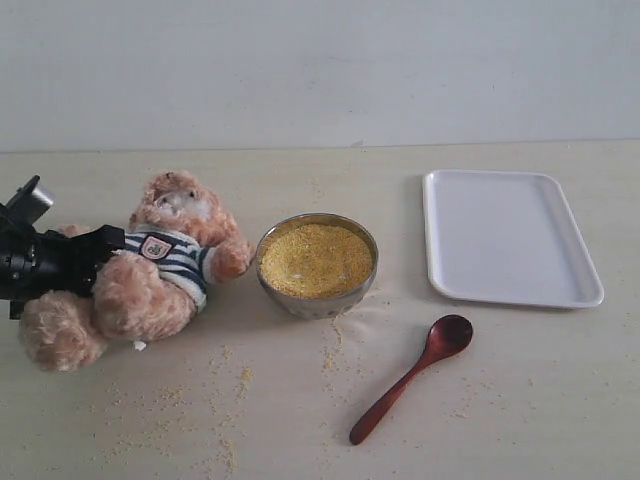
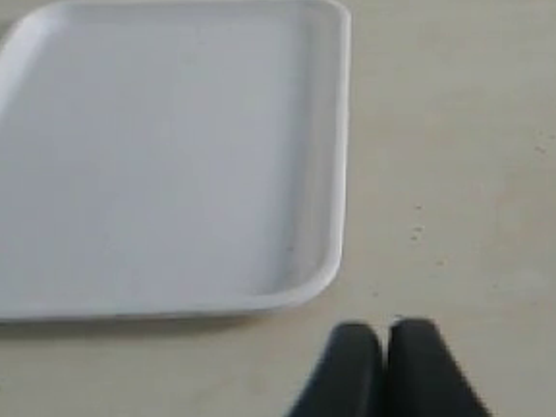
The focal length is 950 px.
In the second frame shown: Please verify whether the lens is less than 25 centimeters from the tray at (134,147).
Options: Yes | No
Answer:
No
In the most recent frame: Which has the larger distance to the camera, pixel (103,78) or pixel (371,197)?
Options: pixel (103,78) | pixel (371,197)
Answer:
pixel (103,78)
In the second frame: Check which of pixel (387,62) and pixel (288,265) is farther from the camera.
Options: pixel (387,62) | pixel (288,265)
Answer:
pixel (387,62)
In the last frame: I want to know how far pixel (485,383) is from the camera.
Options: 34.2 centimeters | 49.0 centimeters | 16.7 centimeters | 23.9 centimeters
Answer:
34.2 centimeters
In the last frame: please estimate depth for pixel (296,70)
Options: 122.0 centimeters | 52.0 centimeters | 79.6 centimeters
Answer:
52.0 centimeters
